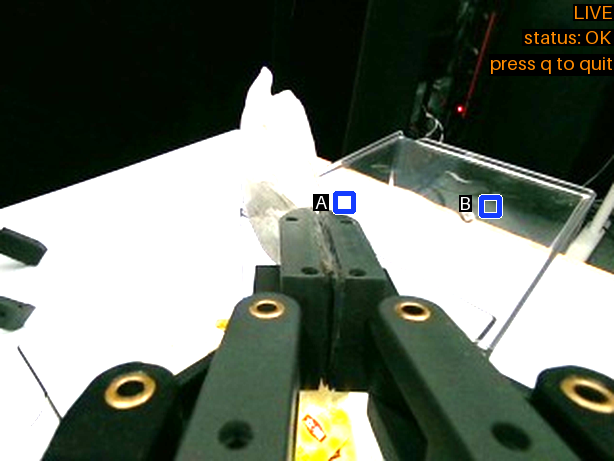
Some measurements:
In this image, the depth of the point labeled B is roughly 35cm.
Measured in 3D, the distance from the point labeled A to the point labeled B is 12cm.
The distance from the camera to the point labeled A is 35cm.
